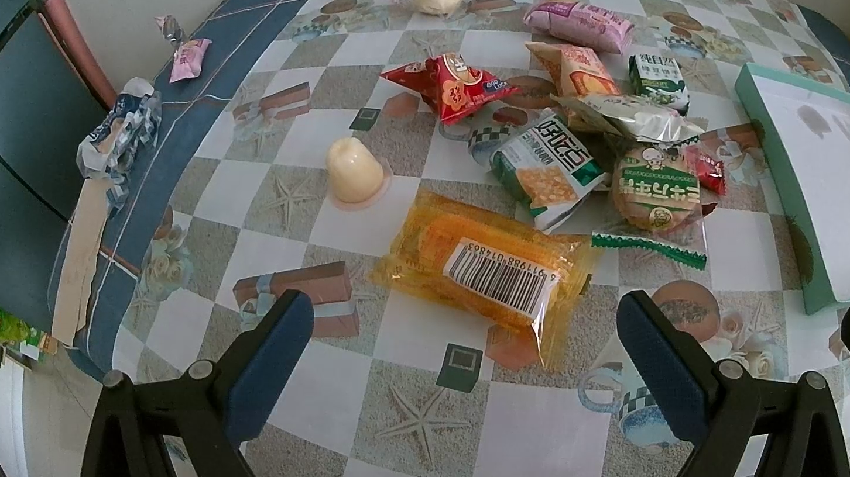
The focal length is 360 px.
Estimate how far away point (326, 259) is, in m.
0.220
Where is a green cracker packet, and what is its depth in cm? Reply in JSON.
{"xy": [544, 166], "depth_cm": 21.2}
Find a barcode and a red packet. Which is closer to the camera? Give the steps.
Barcode: pixel (511, 280), depth ≈ 16.0 cm
Red packet: pixel (452, 87), depth ≈ 23.3 cm
Comparison: 16.0 < 23.3
Closer: barcode
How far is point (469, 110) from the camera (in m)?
0.242
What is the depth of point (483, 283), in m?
0.161
